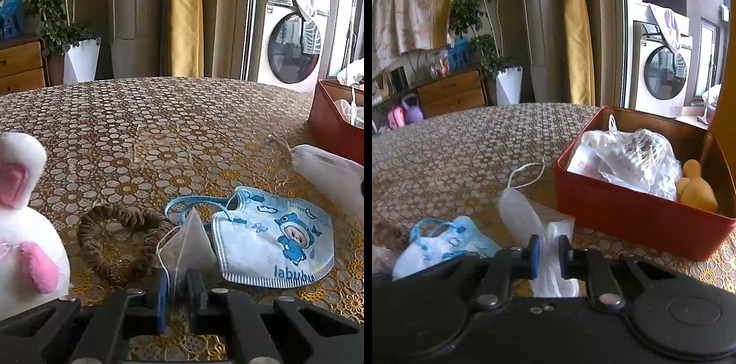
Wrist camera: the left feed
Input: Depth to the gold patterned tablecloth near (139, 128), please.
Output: 36.1 cm
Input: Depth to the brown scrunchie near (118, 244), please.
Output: 20.4 cm
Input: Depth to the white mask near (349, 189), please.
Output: 21.3 cm
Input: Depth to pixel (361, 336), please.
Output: 6.1 cm
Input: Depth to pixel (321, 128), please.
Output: 34.0 cm
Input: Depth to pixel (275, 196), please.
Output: 24.4 cm
